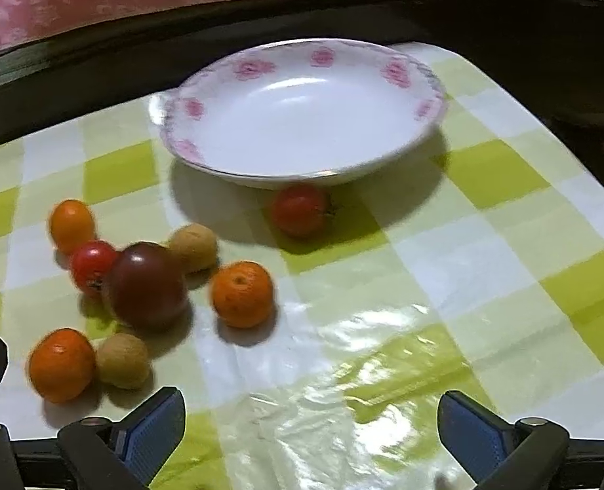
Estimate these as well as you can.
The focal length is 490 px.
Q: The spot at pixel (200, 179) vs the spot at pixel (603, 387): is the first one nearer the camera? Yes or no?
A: No
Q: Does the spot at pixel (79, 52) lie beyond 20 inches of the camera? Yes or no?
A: No
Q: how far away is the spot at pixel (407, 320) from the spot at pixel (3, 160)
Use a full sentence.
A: The spot at pixel (407, 320) lies at a distance from the spot at pixel (3, 160) of about 13.5 inches.
